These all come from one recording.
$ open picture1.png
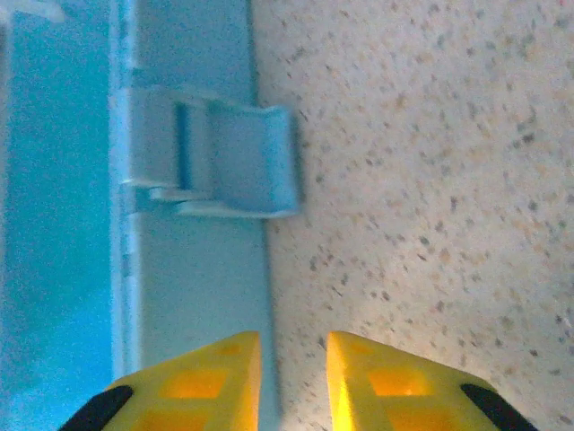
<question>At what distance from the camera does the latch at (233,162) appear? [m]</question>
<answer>0.145 meters</answer>
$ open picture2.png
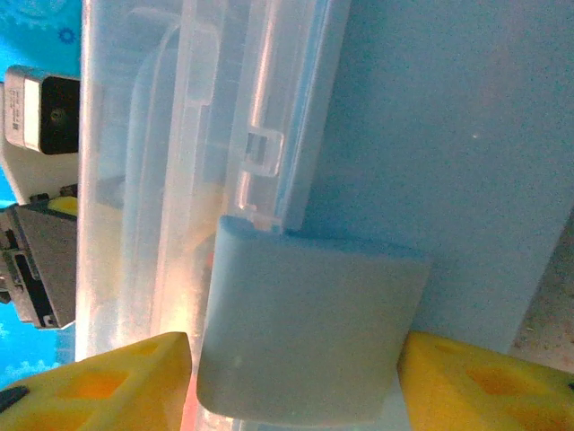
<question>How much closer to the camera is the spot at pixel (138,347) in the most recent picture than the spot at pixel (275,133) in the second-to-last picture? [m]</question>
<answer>0.076 meters</answer>
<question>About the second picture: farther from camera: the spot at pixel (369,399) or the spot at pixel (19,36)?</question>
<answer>the spot at pixel (19,36)</answer>
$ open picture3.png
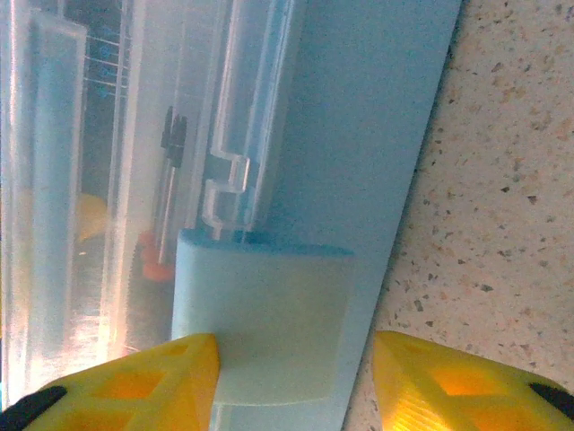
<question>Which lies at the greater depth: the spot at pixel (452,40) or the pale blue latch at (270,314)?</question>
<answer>the spot at pixel (452,40)</answer>
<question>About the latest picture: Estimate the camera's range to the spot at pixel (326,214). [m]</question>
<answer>0.114 meters</answer>
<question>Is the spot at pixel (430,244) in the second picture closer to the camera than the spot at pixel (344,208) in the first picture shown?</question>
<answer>yes</answer>
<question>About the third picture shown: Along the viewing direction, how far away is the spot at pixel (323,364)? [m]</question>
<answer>0.099 meters</answer>
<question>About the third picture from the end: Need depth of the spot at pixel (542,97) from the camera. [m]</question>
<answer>0.101 meters</answer>
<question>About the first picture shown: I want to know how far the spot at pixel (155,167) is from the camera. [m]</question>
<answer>0.116 meters</answer>
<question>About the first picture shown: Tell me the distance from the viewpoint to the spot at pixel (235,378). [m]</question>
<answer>0.066 meters</answer>
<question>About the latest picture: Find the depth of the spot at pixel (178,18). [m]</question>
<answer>0.088 meters</answer>
